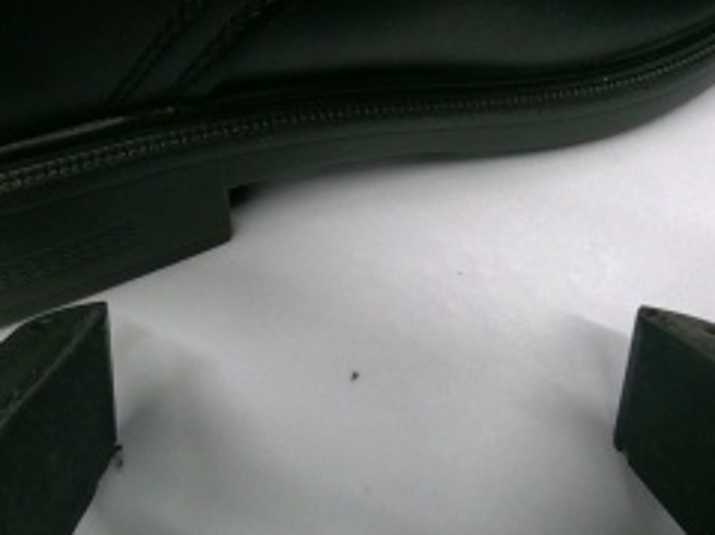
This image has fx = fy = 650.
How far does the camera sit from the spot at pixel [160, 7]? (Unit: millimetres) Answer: Roughly 84 millimetres
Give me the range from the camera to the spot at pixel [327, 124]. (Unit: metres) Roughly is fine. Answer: Roughly 0.11 metres
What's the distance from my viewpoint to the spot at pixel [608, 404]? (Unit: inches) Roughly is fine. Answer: Roughly 5 inches
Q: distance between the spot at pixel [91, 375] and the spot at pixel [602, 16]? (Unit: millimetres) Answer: Roughly 109 millimetres
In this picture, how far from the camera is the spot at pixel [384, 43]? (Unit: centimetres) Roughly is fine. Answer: Roughly 11 centimetres
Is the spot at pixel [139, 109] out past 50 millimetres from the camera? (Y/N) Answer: Y
